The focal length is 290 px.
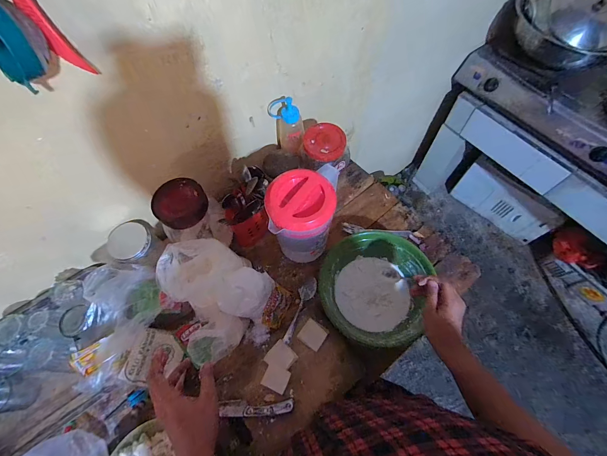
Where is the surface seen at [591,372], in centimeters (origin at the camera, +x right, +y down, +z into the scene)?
(134.5, 67.7, 135.1)

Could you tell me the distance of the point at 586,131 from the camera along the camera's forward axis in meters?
0.974

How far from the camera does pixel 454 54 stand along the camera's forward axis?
165.9 cm

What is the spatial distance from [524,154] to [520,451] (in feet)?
3.934

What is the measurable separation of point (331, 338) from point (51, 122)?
0.619 m

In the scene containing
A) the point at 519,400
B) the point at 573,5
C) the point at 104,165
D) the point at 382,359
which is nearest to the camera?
the point at 104,165

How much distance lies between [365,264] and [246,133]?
0.431 metres

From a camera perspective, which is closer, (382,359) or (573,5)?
(382,359)

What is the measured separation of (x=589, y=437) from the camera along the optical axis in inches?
48.96

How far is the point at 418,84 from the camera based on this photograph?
186.7cm

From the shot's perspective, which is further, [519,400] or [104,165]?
[519,400]

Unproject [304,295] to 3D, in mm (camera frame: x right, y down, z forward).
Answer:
(3, 156, 673)

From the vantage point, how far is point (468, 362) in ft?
1.487

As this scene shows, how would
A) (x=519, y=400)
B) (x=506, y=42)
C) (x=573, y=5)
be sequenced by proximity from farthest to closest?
(x=519, y=400), (x=506, y=42), (x=573, y=5)

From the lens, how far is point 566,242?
1.387 m

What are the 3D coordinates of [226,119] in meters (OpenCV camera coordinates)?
(-0.170, -0.240, 0.640)

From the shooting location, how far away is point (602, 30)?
937 mm

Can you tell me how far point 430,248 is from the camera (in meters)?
0.716

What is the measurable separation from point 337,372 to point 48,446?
1.908 ft

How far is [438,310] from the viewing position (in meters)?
0.481

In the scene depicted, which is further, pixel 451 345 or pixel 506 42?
pixel 506 42

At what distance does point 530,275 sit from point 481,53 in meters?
1.131

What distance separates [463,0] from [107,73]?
186.0 centimetres
